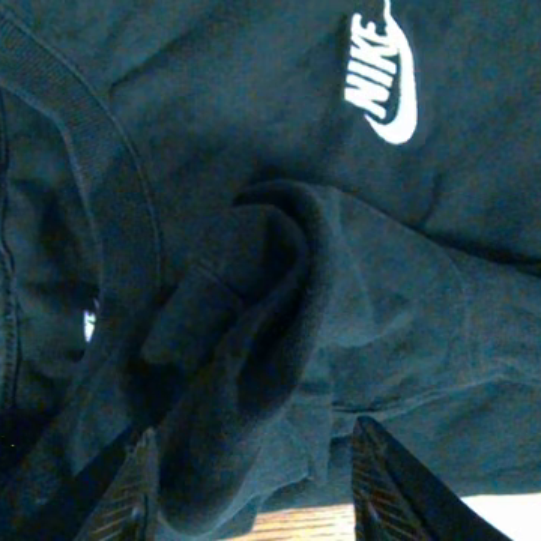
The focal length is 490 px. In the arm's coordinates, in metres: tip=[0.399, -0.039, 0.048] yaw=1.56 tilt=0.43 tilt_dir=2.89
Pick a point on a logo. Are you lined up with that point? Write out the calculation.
Logo: pixel (385, 96)
Where the gripper would land: (242, 401)
Error right in the image ≈ 0.045 m
Error up in the image ≈ 0.084 m
Image right, in the arm's axes = (cos(yaw), sin(yaw)) = (cos(1.56), sin(1.56)) = (0.011, 1.000)
Image up, in the arm's axes = (-sin(yaw), cos(yaw)) = (-1.000, 0.011)
Move = error right × image right + error up × image up = 0.045 × (0.011, 1.000) + 0.084 × (-1.000, 0.011) = (-0.084, 0.046) m
Goal = tip + move = (0.399, -0.039) + (-0.084, 0.046) = (0.315, 0.007) m
Distance to move = √((-0.084)² + 0.046²) = 0.096 m
Lined up (within 0.02 m)? 0.096 ≥ 0.02, so no
